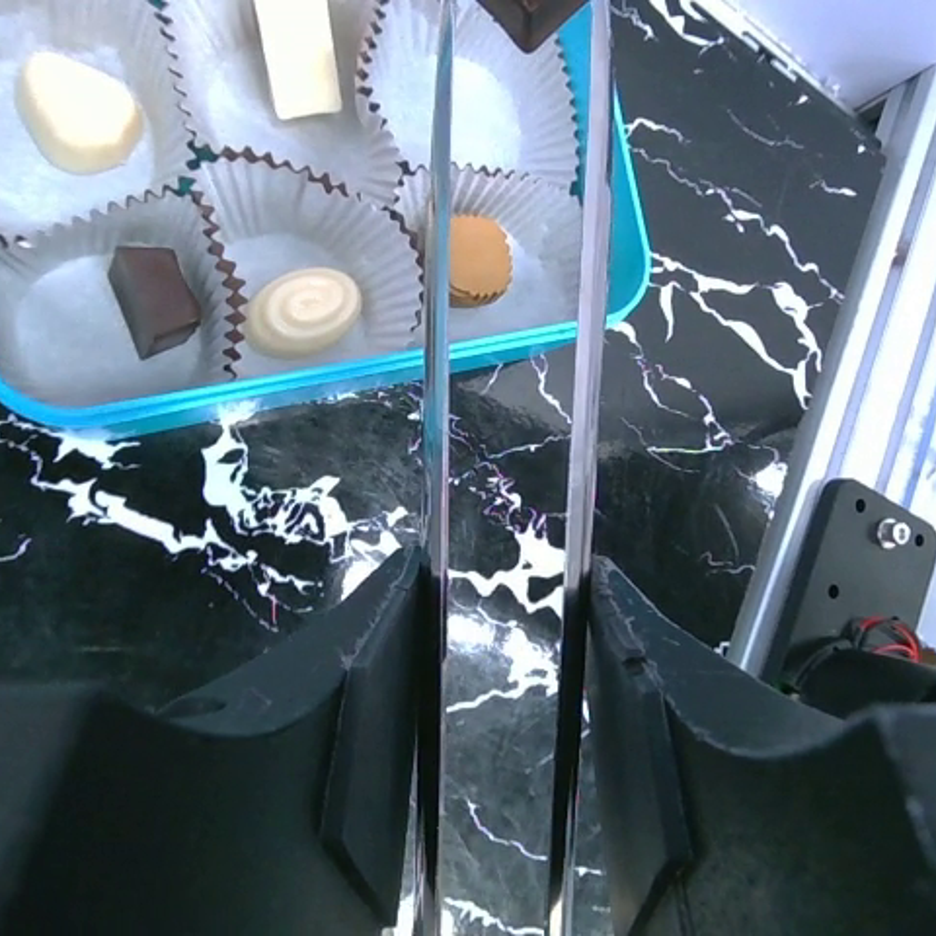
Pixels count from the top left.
Operator: Which image direction, left or right, takes a centred tool toward the dark chocolate @ (158,307)?
1) right
2) left
Robot: 2)
Operator: After a horizontal flip of the image, would the cream-white chocolate @ (307,311) sit on the right side of the dark chocolate @ (158,307)?
1) no
2) yes
Robot: 1)
Operator: Would cropping away the right half of this picture keep the cream-white chocolate @ (307,311) in view?
1) no
2) yes
Robot: 2)
